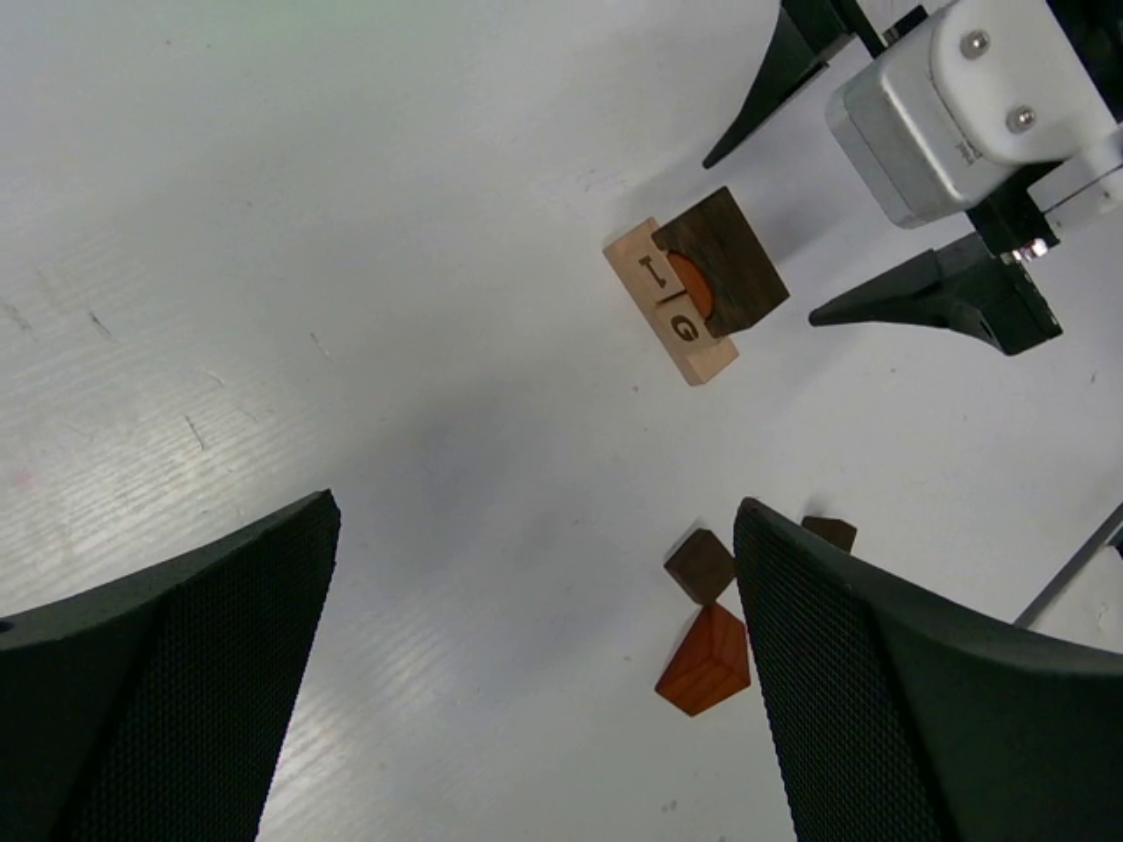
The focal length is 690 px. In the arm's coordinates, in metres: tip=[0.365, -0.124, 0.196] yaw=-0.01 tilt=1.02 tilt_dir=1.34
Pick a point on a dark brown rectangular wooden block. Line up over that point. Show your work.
Dark brown rectangular wooden block: pixel (729, 258)
Spot straight below the gripper: (416, 499)
Gap right in the image ≈ 0.125 m
Gap up in the image ≈ 0.108 m
Image right, in the arm's axes = (cos(yaw), sin(yaw)) = (cos(-0.01), sin(-0.01)) = (1.000, -0.010)
Image up, in the arm's axes = (-sin(yaw), cos(yaw)) = (0.010, 1.000)
Move = gap right * image right + gap up * image up = 0.125 * (1.000, -0.010) + 0.108 * (0.010, 1.000) = (0.126, 0.107) m
Target = tip + move = (0.365, -0.124) + (0.126, 0.107) = (0.491, -0.017) m
Length of the move = sqrt(0.126^2 + 0.107^2) = 0.165 m
Lined up to begin with (within 0.02 m)? 0.165 >= 0.02, so no
